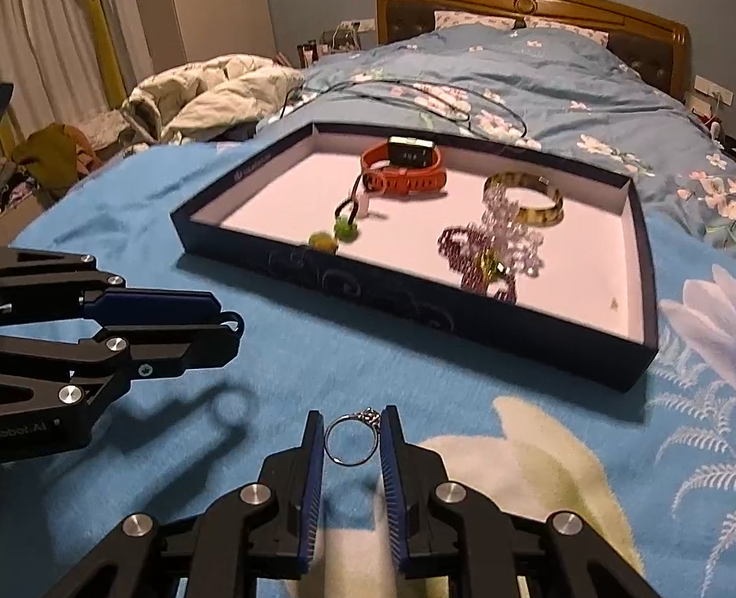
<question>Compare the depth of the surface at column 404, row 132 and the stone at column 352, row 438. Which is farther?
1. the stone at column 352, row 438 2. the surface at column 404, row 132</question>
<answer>2. the surface at column 404, row 132</answer>
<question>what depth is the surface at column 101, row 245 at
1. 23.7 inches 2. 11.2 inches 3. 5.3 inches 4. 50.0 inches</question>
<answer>2. 11.2 inches</answer>
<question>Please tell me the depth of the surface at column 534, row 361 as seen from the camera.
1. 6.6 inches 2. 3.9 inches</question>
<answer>1. 6.6 inches</answer>
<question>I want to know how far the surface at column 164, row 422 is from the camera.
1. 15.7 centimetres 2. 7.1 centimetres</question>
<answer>1. 15.7 centimetres</answer>
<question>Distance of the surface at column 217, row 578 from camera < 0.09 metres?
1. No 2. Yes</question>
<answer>2. Yes</answer>
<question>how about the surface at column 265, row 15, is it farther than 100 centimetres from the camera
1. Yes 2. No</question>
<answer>1. Yes</answer>
